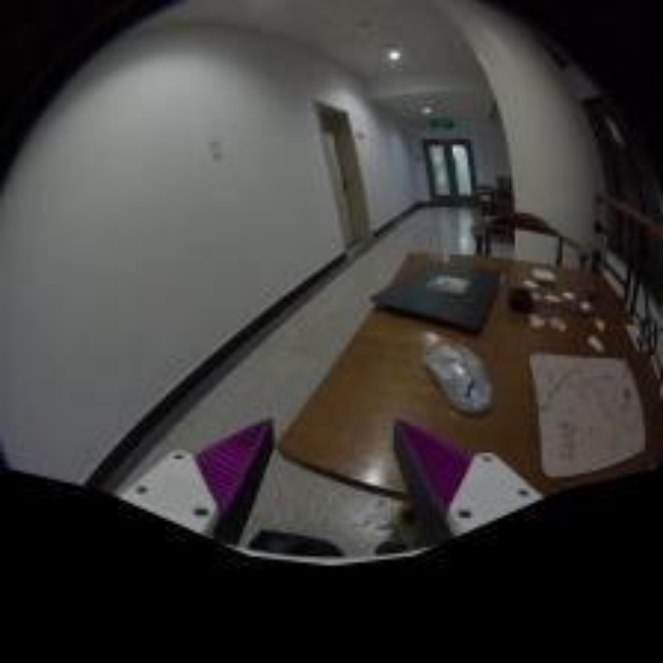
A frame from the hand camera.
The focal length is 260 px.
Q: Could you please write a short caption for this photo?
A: A gripper faces a wooden table with a laptop and a mouse in a long corridor.
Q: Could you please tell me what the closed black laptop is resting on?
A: The closed black laptop is resting on the wooden table.
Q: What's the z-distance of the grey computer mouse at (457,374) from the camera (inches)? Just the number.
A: 11.7
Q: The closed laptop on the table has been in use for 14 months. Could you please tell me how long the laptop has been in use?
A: 14 months.
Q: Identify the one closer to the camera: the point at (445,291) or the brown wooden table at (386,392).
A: brown wooden table
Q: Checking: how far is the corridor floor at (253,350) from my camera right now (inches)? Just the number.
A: 78.9
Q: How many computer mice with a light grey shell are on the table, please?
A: Just one.
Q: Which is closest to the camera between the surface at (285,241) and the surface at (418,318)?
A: surface at (418,318)
